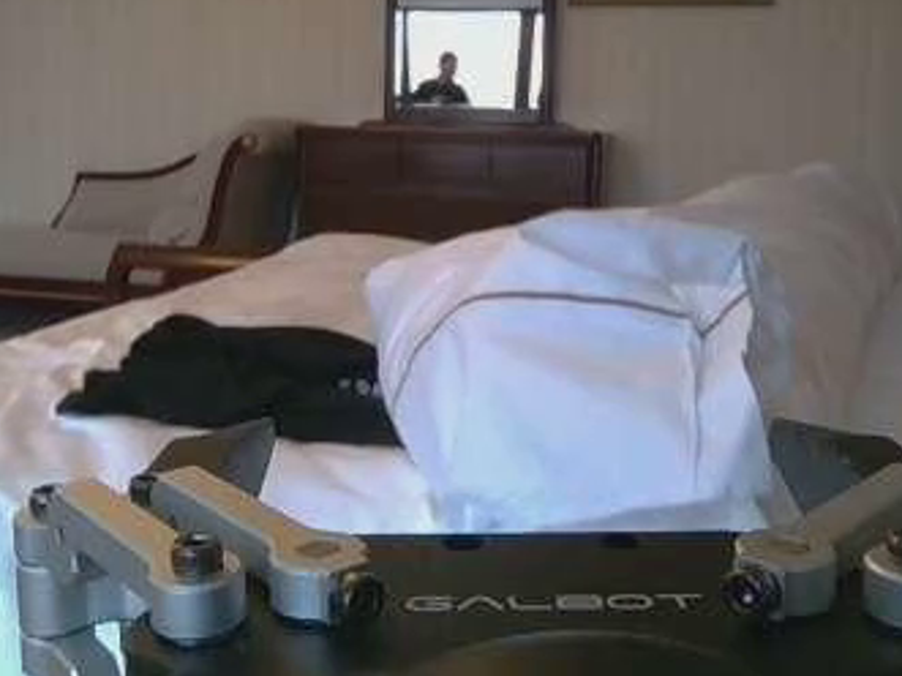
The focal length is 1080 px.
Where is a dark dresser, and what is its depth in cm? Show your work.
Position in the image: (418, 181)
Edge pixels: (298, 179), (603, 184)
Apparent size = √((603 − 298)² + (184 − 179)²) = 305 px
Actual size ≈ 114.1 cm
Depth = focal length × actual size / apparent size = 1080 × 114.1 / 305 = 404.0 cm
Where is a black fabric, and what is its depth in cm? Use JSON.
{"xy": [189, 372], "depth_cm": 101.0}
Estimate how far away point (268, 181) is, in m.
4.067
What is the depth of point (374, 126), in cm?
406.4
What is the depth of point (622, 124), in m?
4.265
